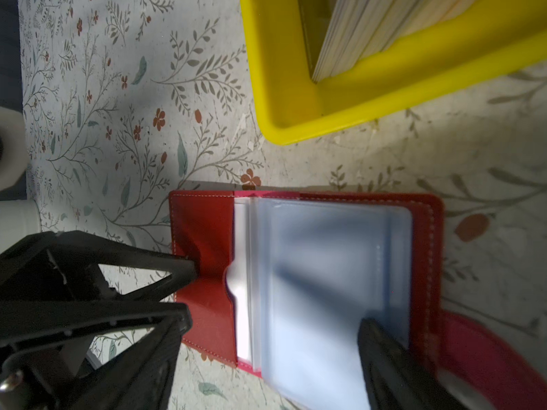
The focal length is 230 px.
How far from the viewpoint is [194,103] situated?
15.9 centimetres

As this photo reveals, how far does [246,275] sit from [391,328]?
0.076 metres

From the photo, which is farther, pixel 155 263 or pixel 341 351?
pixel 155 263

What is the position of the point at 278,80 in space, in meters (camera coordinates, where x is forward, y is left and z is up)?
(0.085, -0.002, 0.044)

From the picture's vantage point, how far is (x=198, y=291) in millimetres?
160

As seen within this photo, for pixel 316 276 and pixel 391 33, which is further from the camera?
pixel 316 276

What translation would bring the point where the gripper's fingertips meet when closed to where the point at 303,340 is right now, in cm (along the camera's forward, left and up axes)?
(2.1, -1.7, -1.5)

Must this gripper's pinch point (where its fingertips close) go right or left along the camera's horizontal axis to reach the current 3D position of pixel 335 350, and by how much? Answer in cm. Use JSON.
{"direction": "right", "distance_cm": 3.1}

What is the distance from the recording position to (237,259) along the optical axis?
138mm

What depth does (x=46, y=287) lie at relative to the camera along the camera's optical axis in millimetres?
126

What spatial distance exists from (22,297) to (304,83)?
16.3cm

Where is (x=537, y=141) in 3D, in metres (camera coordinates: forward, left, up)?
(0.073, -0.083, 0.018)

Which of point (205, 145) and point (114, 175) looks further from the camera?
point (114, 175)

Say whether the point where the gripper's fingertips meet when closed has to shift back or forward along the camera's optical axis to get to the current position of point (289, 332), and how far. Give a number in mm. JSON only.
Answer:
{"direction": "forward", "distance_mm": 25}

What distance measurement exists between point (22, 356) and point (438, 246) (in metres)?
0.165

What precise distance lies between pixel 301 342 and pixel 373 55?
127mm

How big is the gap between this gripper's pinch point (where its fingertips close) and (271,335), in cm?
3.7

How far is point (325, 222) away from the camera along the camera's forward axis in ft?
0.341

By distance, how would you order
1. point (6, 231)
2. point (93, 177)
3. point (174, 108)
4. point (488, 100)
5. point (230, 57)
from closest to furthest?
point (488, 100)
point (230, 57)
point (174, 108)
point (93, 177)
point (6, 231)

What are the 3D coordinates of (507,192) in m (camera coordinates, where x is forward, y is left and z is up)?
(0.077, -0.078, 0.004)

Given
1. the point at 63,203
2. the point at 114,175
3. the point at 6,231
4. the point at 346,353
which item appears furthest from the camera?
the point at 6,231

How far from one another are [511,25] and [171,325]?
149 mm

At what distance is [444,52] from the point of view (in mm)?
82

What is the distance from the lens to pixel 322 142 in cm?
11.1

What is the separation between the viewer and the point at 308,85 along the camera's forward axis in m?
0.103

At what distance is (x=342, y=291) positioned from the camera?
0.335ft

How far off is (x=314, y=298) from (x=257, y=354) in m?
0.056
